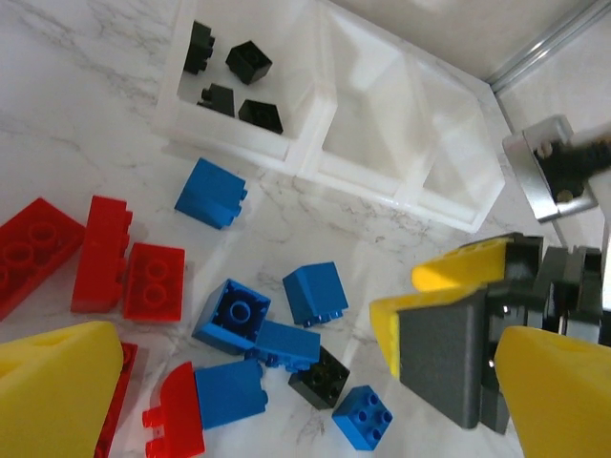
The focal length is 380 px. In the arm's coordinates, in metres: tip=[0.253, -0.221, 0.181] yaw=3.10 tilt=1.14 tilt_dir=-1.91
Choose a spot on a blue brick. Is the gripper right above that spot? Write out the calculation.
Blue brick: at (230, 393)
Spot straight below the gripper: (167, 395)
Gap right in the picture ≈ 0.035 m
Gap up in the picture ≈ 0.003 m
Picture right, in the arm's axes = (cos(yaw), sin(yaw)) = (cos(3.10), sin(3.10)) = (-0.999, 0.042)
Picture up, in the arm's axes = (-sin(yaw), cos(yaw)) = (-0.042, -0.999)
Move = gap right × picture right + gap up × picture up = 0.035 × (-0.999, 0.042) + 0.003 × (-0.042, -0.999) = (-0.035, -0.002) m
Target = tip + move = (0.253, -0.221) + (-0.035, -0.002) = (0.218, -0.223) m
Distance to move = √((-0.035)² + (-0.002)²) = 0.035 m
Lined up (within 0.02 m)? 0.035 ≥ 0.02, so no
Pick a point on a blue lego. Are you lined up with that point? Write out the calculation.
Blue lego: at (213, 193)
Spot straight below the gripper: (167, 395)
Gap right in the picture ≈ 0.005 m
Gap up in the picture ≈ 0.133 m
Picture right, in the arm's axes = (cos(yaw), sin(yaw)) = (cos(3.10), sin(3.10)) = (-0.999, 0.042)
Picture up, in the arm's axes = (-sin(yaw), cos(yaw)) = (-0.042, -0.999)
Move = gap right × picture right + gap up × picture up = 0.005 × (-0.999, 0.042) + 0.133 × (-0.042, -0.999) = (-0.011, -0.133) m
Target = tip + move = (0.253, -0.221) + (-0.011, -0.133) = (0.242, -0.354) m
Distance to move = √((-0.011)² + (-0.133)²) = 0.133 m
Lined up (within 0.02 m)? 0.133 ≥ 0.02, so no
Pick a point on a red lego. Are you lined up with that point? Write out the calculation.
Red lego: at (39, 239)
Spot straight below the gripper: (167, 395)
Gap right in the picture ≈ -0.083 m
Gap up in the picture ≈ 0.076 m
Picture right, in the arm's axes = (cos(yaw), sin(yaw)) = (cos(3.10), sin(3.10)) = (-0.999, 0.042)
Picture up, in the arm's axes = (-sin(yaw), cos(yaw)) = (-0.042, -0.999)
Move = gap right × picture right + gap up × picture up = -0.083 × (-0.999, 0.042) + 0.076 × (-0.042, -0.999) = (0.080, -0.079) m
Target = tip + move = (0.253, -0.221) + (0.080, -0.079) = (0.333, -0.300) m
Distance to move = √(0.080² + (-0.079)²) = 0.112 m
Lined up (within 0.02 m)? 0.112 ≥ 0.02, so no
